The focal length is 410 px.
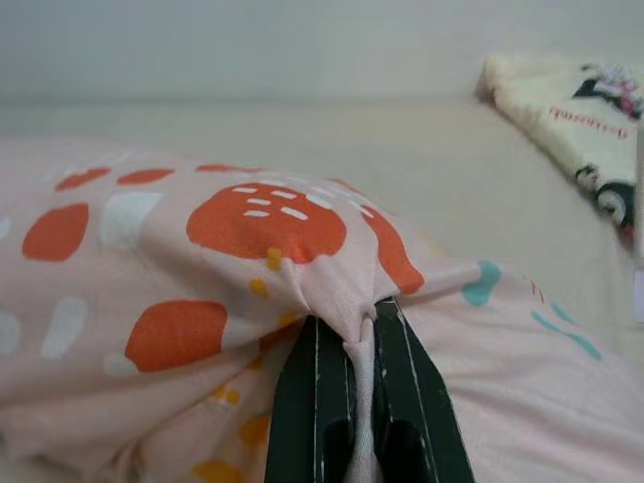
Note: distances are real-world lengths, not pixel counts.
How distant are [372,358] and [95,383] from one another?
85 mm

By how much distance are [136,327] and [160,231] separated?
2.8 centimetres

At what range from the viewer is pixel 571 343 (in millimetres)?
143

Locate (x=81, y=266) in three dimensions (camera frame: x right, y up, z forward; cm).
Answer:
(-7.5, -0.8, 12.6)

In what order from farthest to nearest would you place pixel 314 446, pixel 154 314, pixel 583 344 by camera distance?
pixel 583 344 > pixel 154 314 > pixel 314 446

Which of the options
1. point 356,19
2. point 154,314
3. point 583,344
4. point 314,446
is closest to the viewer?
point 314,446

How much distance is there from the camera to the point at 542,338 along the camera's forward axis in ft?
0.451

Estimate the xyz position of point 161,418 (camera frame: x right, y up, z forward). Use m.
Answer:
(-0.046, -0.050, 0.115)

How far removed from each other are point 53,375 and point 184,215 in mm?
59

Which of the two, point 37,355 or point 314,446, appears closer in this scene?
point 314,446

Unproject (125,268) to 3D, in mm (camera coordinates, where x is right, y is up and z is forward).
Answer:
(-59, -8, 121)

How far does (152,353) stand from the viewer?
10.8cm

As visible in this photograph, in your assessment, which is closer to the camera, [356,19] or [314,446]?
[314,446]

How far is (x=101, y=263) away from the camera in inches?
4.91

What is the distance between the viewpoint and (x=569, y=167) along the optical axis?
2.299 ft

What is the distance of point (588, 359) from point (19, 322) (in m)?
0.183

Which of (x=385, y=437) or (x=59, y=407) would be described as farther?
(x=59, y=407)

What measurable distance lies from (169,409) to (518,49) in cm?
104.4

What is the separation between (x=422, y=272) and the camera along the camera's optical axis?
0.122 m

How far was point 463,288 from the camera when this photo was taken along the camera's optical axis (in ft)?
0.448

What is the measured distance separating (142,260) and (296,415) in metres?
0.075

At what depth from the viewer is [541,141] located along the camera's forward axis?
78.1 centimetres

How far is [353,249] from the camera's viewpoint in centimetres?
10.0
